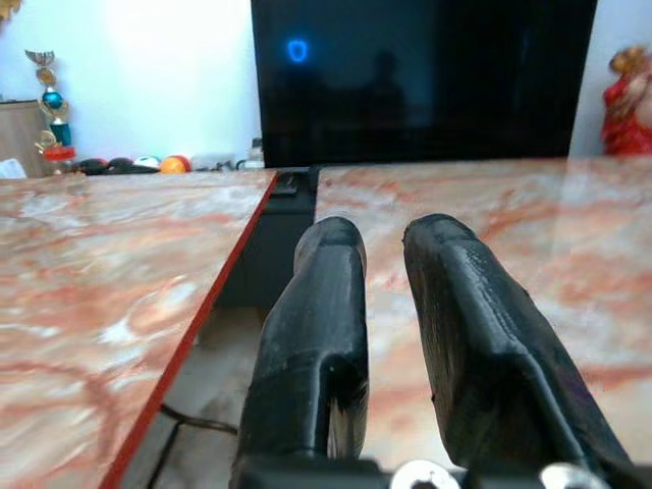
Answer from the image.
Q: What distance separates the spot at pixel <11, 314> from the spot at pixel <117, 342>? In inches, please.
A: 6
Q: Is the distance from the camera to the spot at pixel <157, 326> greater than the distance to the spot at pixel <70, 410>? Answer yes or no.
A: yes
Q: Estimate the real-world distance between the spot at pixel <605, 329> and the spot at pixel <543, 284>. In inches, please.
A: 3
Q: Please estimate how far the spot at pixel <157, 326> lies from the spot at pixel <70, 410>. In inches, please.
A: 4
